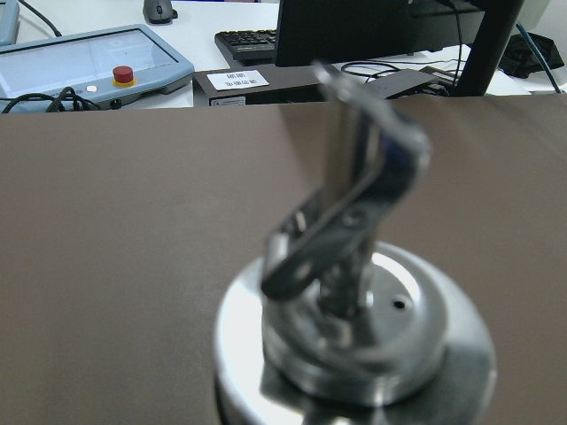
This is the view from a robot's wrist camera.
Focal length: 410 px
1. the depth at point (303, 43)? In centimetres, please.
49.0 centimetres
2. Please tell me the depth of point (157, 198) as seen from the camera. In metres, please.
0.347 metres
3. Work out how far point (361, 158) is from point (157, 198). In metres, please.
0.242 metres
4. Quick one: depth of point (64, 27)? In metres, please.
0.816 metres
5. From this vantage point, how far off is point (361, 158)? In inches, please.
5.8 inches
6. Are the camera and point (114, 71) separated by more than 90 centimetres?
No
